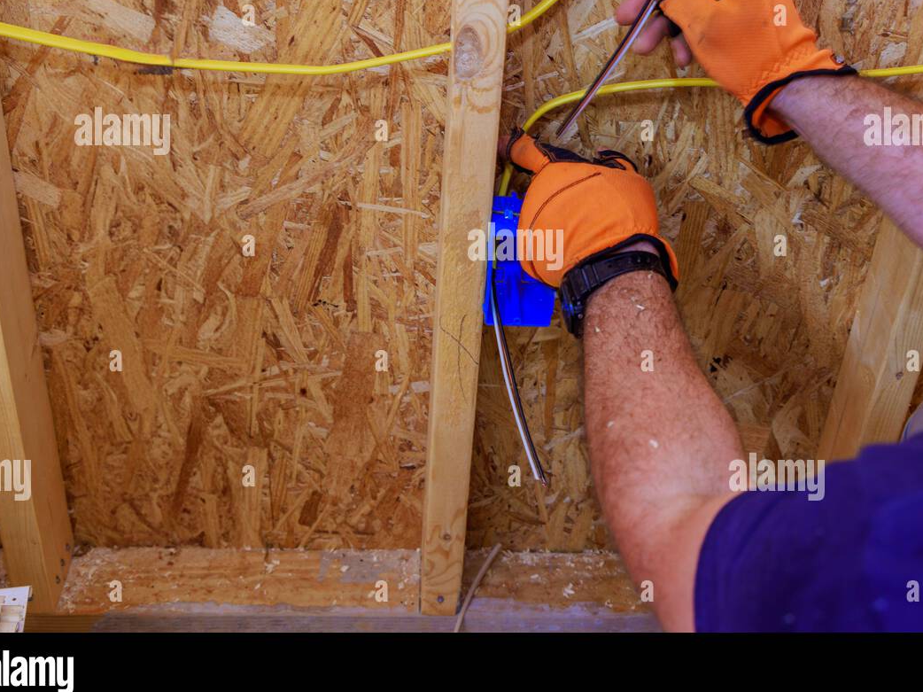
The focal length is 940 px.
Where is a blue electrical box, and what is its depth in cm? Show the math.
Position in the image: (512, 275)
Edges: (496, 197), (525, 325)
Apparent size = √((525 − 496)² + (325 − 197)²) = 131 px
True size ≈ 9.9 cm
Depth = focal length × true size ÷ apparent size = 940 × 9.9 ÷ 131 = 71.0 cm
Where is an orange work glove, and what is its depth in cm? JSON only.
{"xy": [741, 24], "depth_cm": 62.6}
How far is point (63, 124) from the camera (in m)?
0.695
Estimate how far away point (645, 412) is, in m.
0.564
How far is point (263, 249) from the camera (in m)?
0.745
